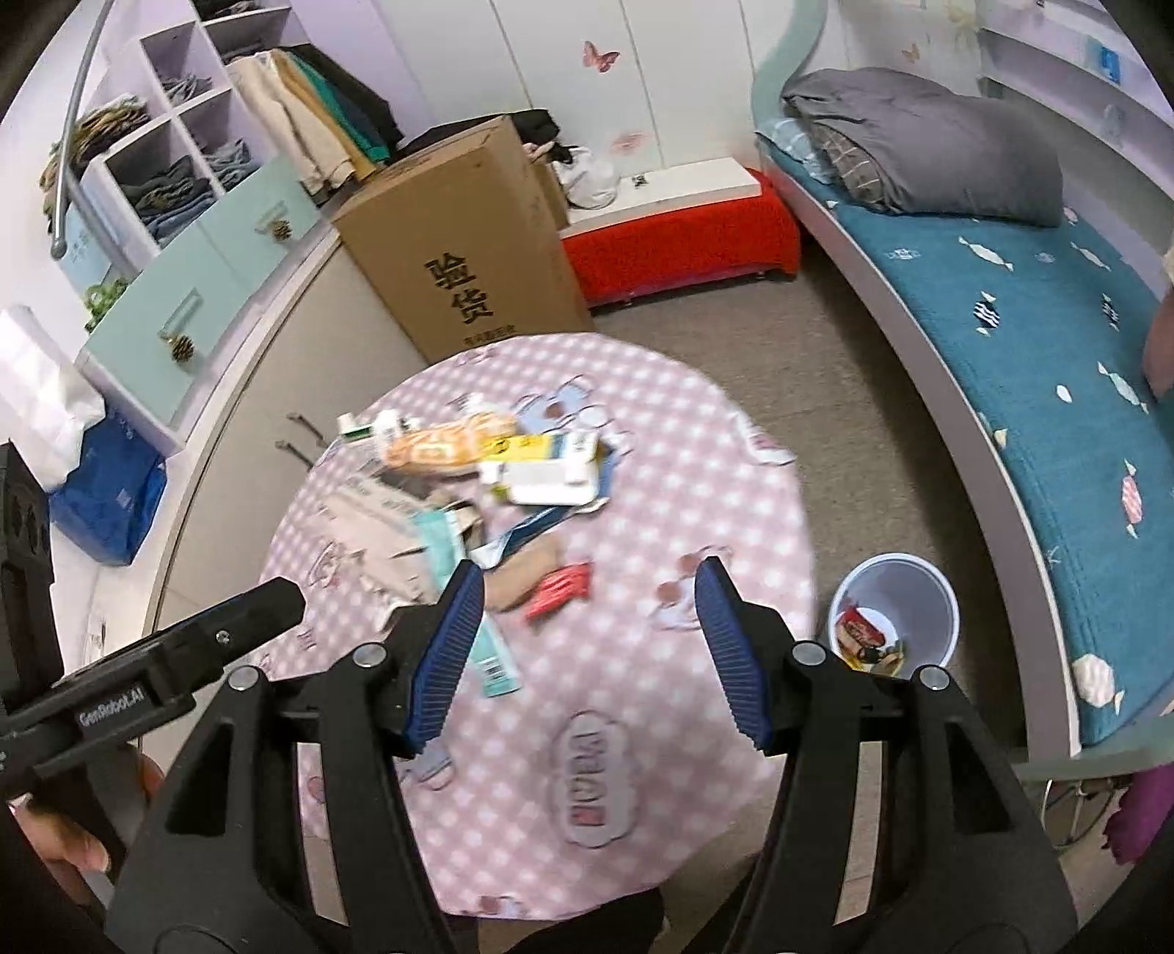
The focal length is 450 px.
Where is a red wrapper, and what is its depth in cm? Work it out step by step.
Pixel: (560, 587)
Edge pixels: (522, 610), (592, 573)
Apparent span = sqrt((592 - 522)**2 + (610 - 573)**2) = 79 px
Actual span ~ 5.5 cm
Depth = focal length * actual span / apparent span = 450 * 5.5 / 79 = 31.3 cm
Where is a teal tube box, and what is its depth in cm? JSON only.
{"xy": [487, 652], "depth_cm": 30.2}
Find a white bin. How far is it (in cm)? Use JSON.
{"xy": [894, 613], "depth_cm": 72.5}
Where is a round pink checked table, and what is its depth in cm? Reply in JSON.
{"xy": [660, 456], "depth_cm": 36.0}
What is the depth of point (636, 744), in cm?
24.2
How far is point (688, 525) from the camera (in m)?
0.318
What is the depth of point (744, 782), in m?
0.208
